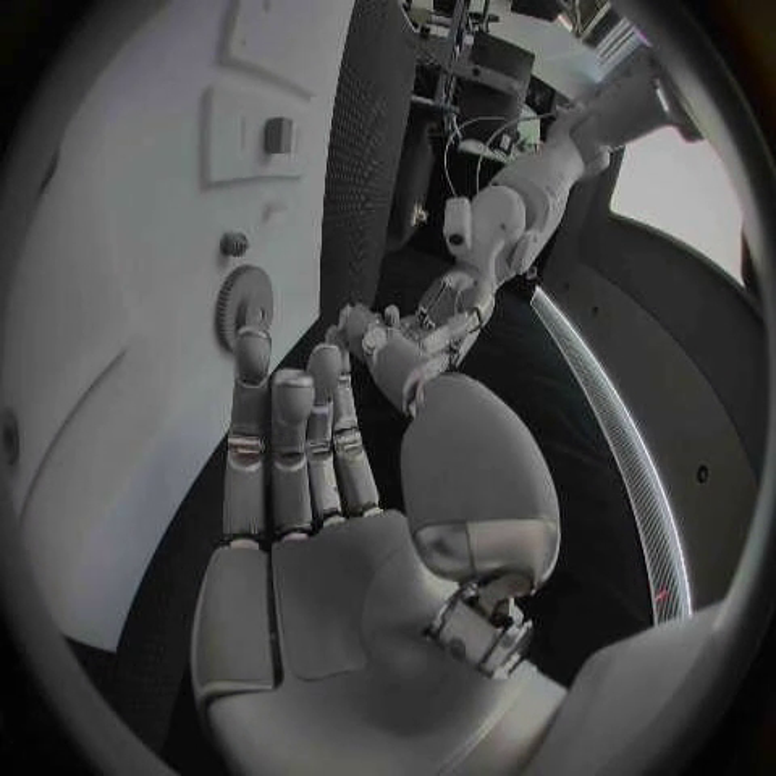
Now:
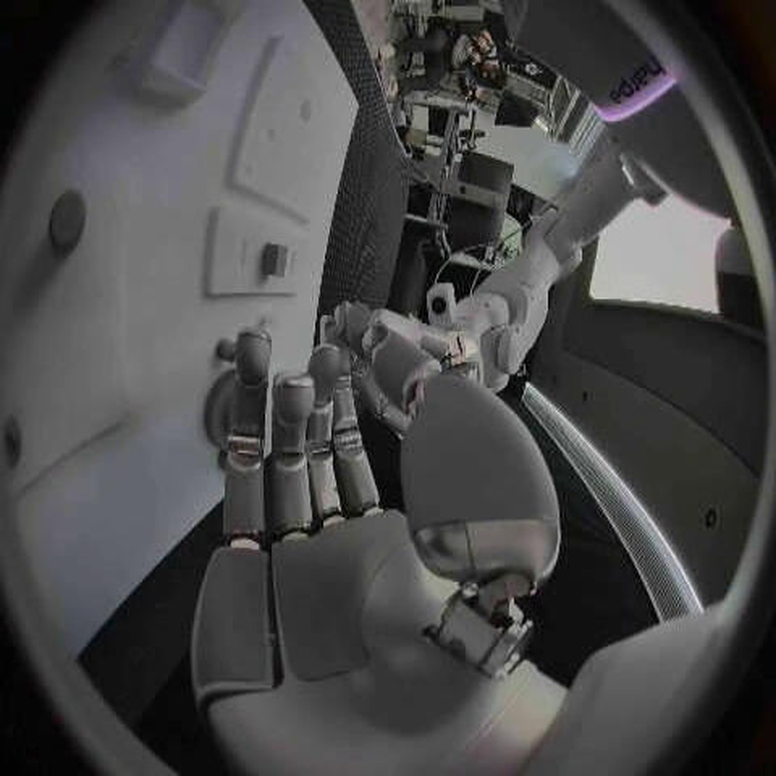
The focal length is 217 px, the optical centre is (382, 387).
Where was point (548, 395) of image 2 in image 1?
[560, 304]
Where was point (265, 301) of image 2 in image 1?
[270, 185]
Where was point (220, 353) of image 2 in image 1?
[226, 249]
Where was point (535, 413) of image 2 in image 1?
[545, 321]
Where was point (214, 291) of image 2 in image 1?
[214, 180]
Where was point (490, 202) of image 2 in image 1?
[507, 88]
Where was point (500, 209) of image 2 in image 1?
[518, 96]
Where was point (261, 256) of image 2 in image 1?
[262, 133]
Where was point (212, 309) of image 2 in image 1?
[214, 199]
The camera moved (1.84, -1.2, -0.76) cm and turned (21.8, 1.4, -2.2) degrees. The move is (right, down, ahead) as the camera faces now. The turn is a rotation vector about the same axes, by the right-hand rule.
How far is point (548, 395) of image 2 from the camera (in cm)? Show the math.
In image 1: (560, 304)
Lens distortion: too large to triangulate
Depth ≈ 191.9 cm
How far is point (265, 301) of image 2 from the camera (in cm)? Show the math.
In image 1: (270, 185)
Lens distortion: too large to triangulate
Depth ≈ 18.3 cm
